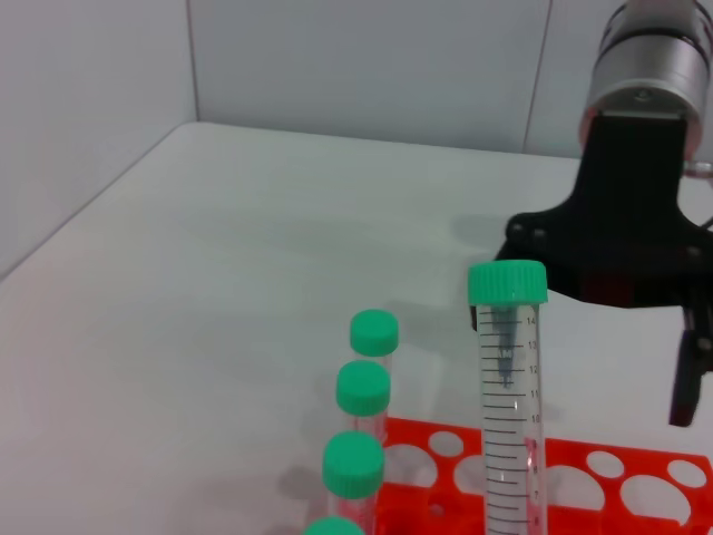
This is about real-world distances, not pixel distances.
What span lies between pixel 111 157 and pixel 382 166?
269 millimetres

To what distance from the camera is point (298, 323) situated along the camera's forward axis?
1.570ft

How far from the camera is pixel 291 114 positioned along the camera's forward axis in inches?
31.12

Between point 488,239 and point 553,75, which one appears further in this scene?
point 553,75

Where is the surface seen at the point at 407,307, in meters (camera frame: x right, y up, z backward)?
(0.043, -0.027, -0.502)

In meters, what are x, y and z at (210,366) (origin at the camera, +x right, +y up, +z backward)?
(-0.089, -0.061, -0.436)

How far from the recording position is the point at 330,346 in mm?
459

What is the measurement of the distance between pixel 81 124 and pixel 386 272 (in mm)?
285

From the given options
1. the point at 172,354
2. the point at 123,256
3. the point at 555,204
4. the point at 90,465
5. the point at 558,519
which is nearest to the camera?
the point at 558,519

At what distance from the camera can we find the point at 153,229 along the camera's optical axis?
57.9 cm

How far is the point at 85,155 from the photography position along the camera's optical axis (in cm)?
58.9

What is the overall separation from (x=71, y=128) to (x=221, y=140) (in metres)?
0.207

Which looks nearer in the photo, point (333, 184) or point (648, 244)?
point (648, 244)

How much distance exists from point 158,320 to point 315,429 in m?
0.150

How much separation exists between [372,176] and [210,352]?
1.022 ft

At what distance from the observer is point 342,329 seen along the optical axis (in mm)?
475

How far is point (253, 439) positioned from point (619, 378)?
0.786ft

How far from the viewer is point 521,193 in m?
0.676

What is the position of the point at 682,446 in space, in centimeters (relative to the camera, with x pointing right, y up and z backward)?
(19.3, -10.2, -39.8)

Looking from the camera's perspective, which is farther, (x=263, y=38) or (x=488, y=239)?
(x=263, y=38)

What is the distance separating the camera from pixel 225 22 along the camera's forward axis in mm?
744

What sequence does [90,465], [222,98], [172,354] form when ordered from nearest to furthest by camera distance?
[90,465]
[172,354]
[222,98]

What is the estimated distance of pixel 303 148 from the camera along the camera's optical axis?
2.439 feet
